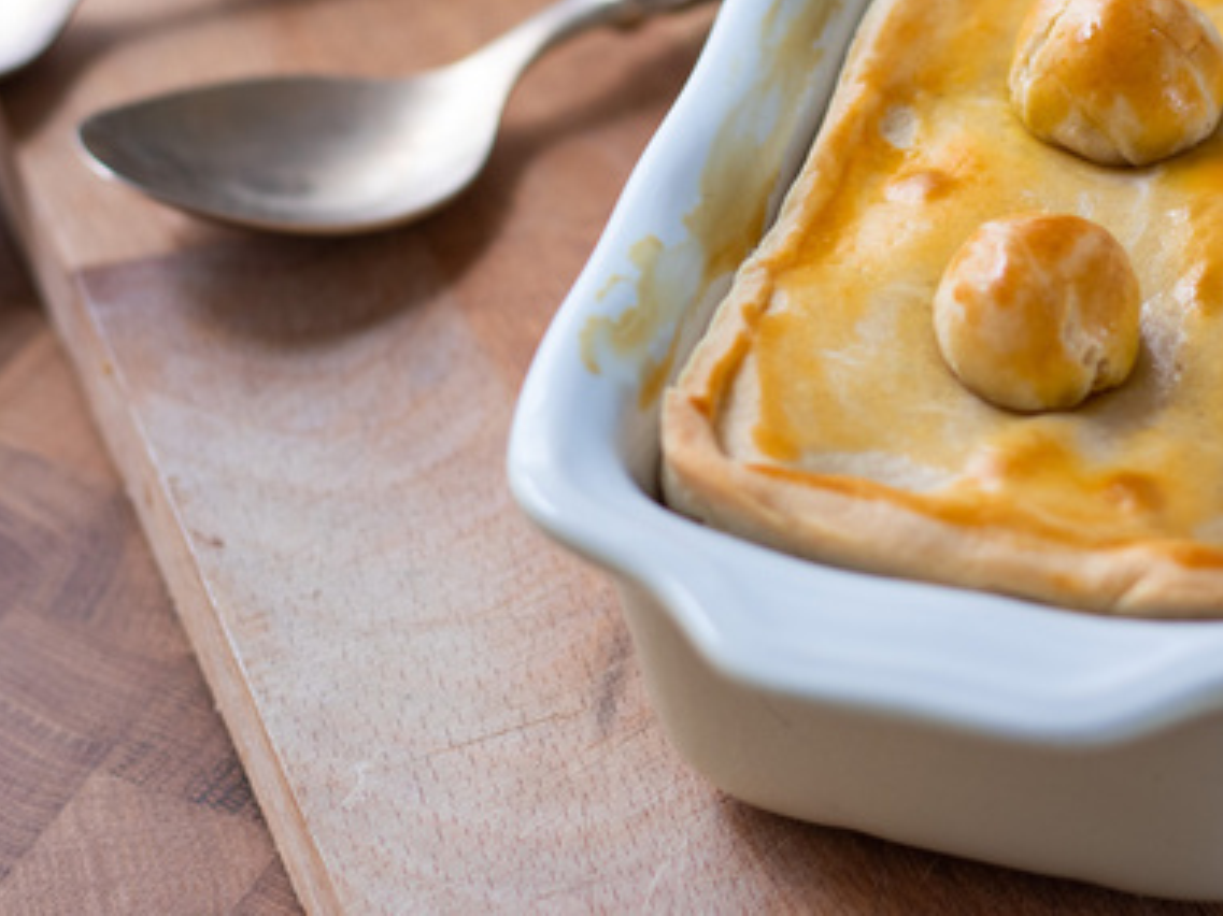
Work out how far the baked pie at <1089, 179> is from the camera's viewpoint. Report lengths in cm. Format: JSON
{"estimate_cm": 41.5}
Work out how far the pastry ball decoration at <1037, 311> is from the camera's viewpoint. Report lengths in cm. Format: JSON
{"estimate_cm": 37.9}
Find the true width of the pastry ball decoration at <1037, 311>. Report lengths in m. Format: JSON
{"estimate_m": 0.024}
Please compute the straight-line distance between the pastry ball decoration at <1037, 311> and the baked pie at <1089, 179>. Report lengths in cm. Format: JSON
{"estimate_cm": 4.1}
